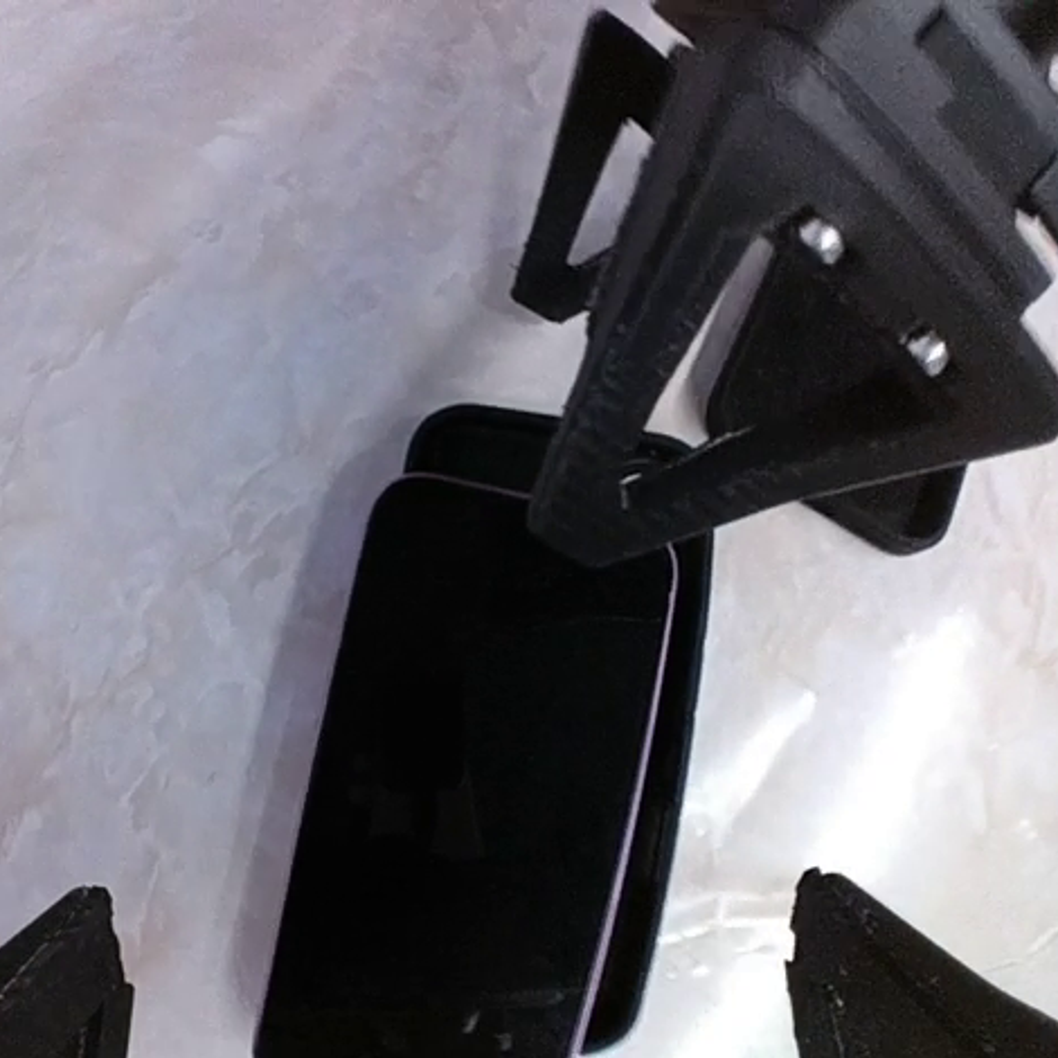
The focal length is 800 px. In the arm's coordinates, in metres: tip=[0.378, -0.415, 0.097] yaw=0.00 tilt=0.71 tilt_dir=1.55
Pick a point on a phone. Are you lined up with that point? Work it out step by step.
Phone: pixel (491, 710)
Spot straight below the gripper: (450, 861)
Gap right in the image ≈ 0.010 m
Gap up in the image ≈ 0.032 m
Image right, in the arm's axes = (cos(yaw), sin(yaw)) = (cos(0.00), sin(0.00)) = (1.000, 0.000)
Image up, in the arm's axes = (-sin(yaw), cos(yaw)) = (0.000, 1.000)
Move = gap right * image right + gap up * image up = 0.010 * (1.000, 0.000) + 0.032 * (0.000, 1.000) = (0.010, 0.032) m
Target = tip + move = (0.378, -0.415) + (0.010, 0.032) = (0.388, -0.383) m
Length of the move = sqrt(0.010^2 + 0.032^2) = 0.034 m
Lined up (within 0.02 m)? 0.034 >= 0.02, so no
